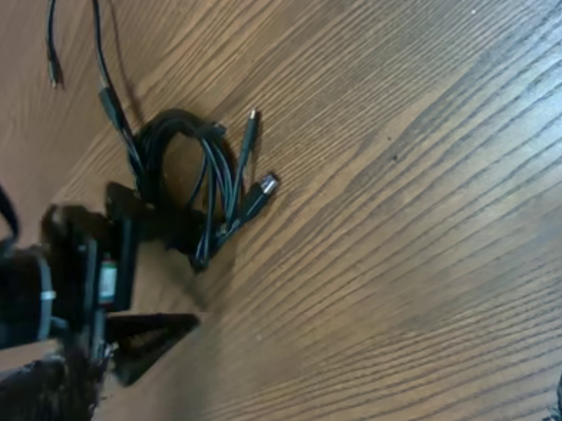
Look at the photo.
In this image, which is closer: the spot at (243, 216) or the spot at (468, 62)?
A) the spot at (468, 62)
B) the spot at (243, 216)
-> A) the spot at (468, 62)
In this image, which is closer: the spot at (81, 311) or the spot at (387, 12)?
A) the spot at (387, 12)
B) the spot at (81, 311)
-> A) the spot at (387, 12)
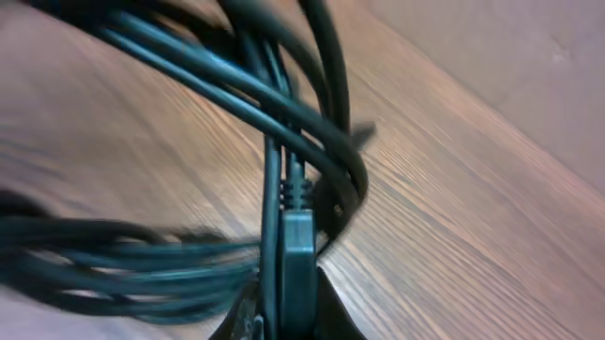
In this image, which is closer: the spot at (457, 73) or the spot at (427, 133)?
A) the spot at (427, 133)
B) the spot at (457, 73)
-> A) the spot at (427, 133)
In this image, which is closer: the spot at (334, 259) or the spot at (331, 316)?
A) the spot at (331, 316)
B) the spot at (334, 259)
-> A) the spot at (331, 316)
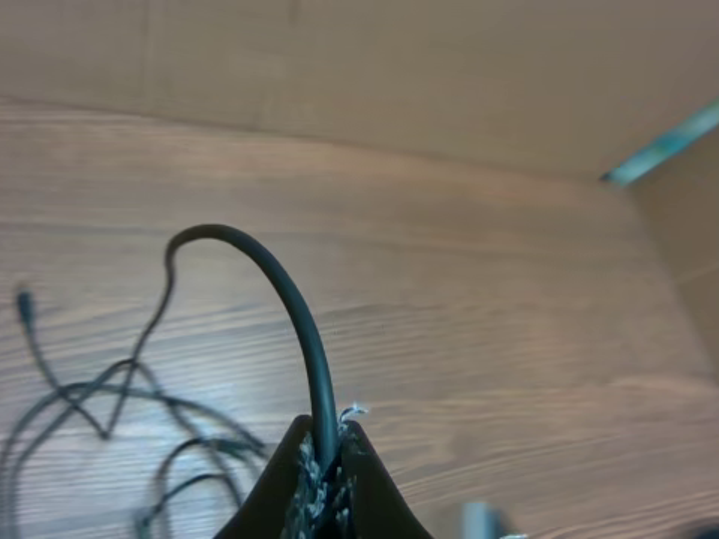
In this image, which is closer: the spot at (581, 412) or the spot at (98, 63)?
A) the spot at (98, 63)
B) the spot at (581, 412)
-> A) the spot at (98, 63)
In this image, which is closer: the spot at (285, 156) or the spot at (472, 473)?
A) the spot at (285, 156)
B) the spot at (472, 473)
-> B) the spot at (472, 473)
